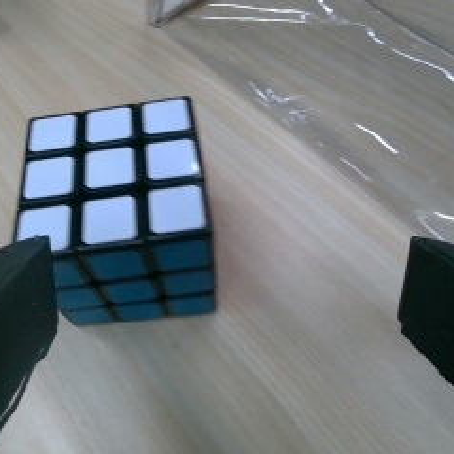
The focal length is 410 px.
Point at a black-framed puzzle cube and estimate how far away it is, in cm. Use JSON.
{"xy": [114, 195], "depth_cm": 11.8}
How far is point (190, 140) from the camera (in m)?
0.127
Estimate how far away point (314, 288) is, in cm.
15.9
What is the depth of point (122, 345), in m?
0.153
